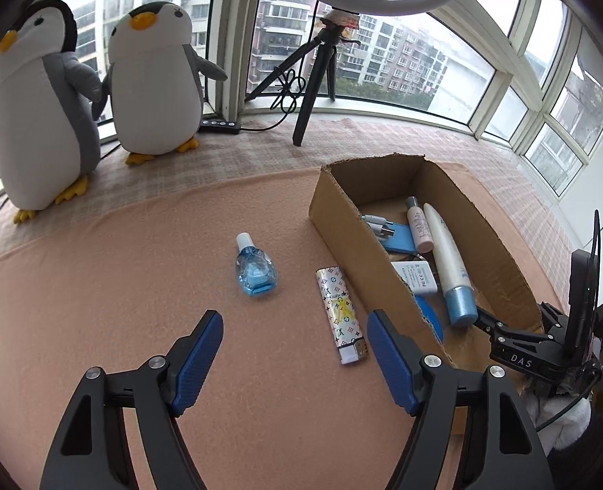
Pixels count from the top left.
**depth from camera for the peach cloth at (104, 282)
Reply in plain English.**
From the lens, the peach cloth at (104, 282) is about 15.7 cm away.

**Along the viewing direction, how far away is the cardboard box at (349, 227)? Reply in plain English.**
The z-distance from the camera to the cardboard box at (349, 227) is 18.1 cm.

**how far away is the black tripod at (312, 78) from the camera in this shot
Reply in plain English.**
The depth of the black tripod at (312, 78) is 27.7 cm.

**If I'm looking through this camera, how far away is pixel (335, 357)? Reply in plain English.**
In this image, the depth of pixel (335, 357) is roughly 16.7 cm.

**what is distance of pixel (391, 65) to the camera
Reply in plain English.**
From the lens, pixel (391, 65) is about 41.4 cm away.

**Compared with pixel (345, 278), is pixel (488, 167) farther from the camera? (yes/no)**
yes

